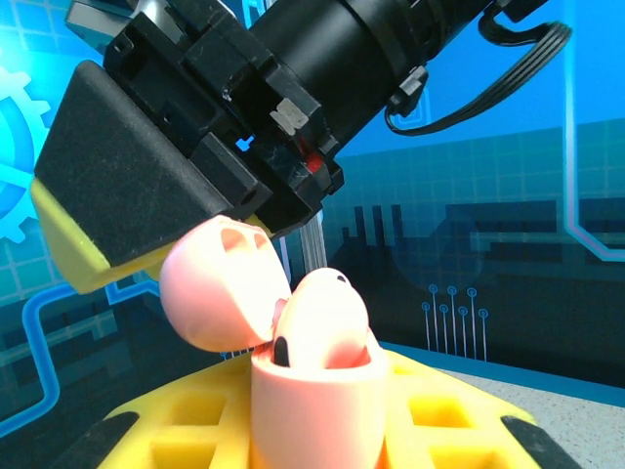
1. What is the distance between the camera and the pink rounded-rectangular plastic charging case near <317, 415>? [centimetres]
4.9 cm.
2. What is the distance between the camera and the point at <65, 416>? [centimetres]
50.0 cm.
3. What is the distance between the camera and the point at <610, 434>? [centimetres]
49.6 cm.
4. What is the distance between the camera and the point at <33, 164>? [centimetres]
47.7 cm.
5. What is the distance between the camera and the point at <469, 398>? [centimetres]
6.5 cm.
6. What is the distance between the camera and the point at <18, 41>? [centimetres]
46.5 cm.
